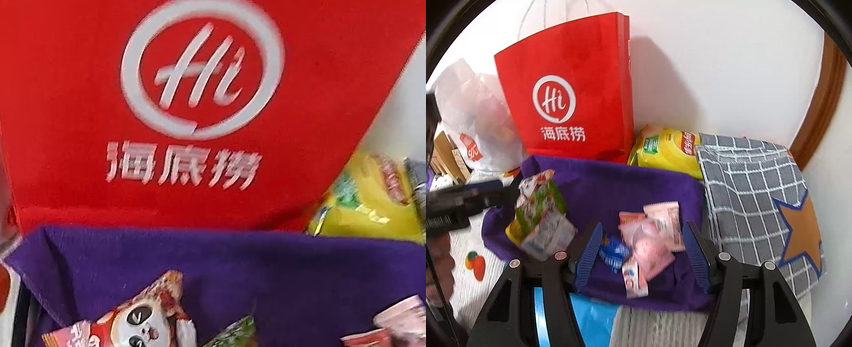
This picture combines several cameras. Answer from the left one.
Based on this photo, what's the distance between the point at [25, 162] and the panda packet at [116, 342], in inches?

4.7

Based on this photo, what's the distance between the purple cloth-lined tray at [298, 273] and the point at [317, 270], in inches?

0.7

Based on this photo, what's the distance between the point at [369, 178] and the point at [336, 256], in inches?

3.7

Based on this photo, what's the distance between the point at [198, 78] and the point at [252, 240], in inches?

5.2

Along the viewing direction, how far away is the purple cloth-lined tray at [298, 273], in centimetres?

29.0

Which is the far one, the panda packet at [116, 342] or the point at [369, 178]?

point at [369, 178]

